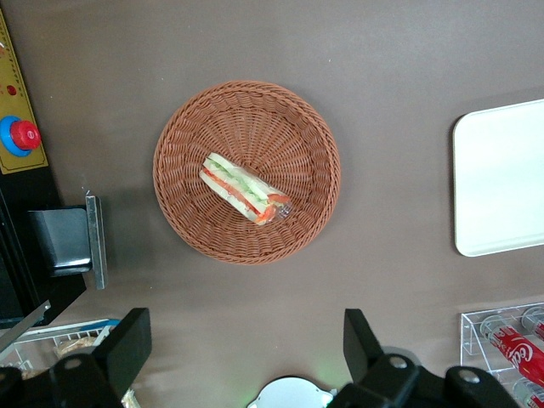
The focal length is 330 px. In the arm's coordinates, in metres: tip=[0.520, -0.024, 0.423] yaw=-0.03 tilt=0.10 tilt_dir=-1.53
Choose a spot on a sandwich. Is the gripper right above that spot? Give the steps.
Sandwich: pixel (244, 189)
Where the gripper would land: (262, 185)
Gap right in the picture ≈ -0.027 m
Gap up in the picture ≈ -0.006 m
Picture right, in the arm's axes = (cos(yaw), sin(yaw)) = (cos(-0.03), sin(-0.03)) = (1.000, -0.030)
Picture up, in the arm's axes = (-sin(yaw), cos(yaw)) = (0.030, 1.000)
Move = gap right × picture right + gap up × picture up = -0.027 × (1.000, -0.030) + (-0.006) × (0.030, 1.000) = (-0.027, -0.005) m
New position = tip + move = (0.520, -0.024) + (-0.027, -0.005) = (0.493, -0.029) m
Distance to move = √((-0.027)² + (-0.005)²) = 0.027 m
Lined up (within 0.02 m)? 0.027 ≥ 0.02, so no
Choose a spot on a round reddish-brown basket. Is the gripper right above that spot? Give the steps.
Round reddish-brown basket: pixel (178, 127)
Where the gripper would land: (262, 185)
Gap right in the picture ≈ -0.126 m
Gap up in the picture ≈ 0.081 m
Picture right, in the arm's axes = (cos(yaw), sin(yaw)) = (cos(-0.03), sin(-0.03)) = (1.000, -0.030)
Picture up, in the arm's axes = (-sin(yaw), cos(yaw)) = (0.030, 1.000)
Move = gap right × picture right + gap up × picture up = -0.126 × (1.000, -0.030) + 0.081 × (0.030, 1.000) = (-0.124, 0.085) m
New position = tip + move = (0.520, -0.024) + (-0.124, 0.085) = (0.396, 0.061) m
Distance to move = √((-0.124)² + 0.085²) = 0.150 m
Lined up (within 0.02 m)? 0.150 ≥ 0.02, so no
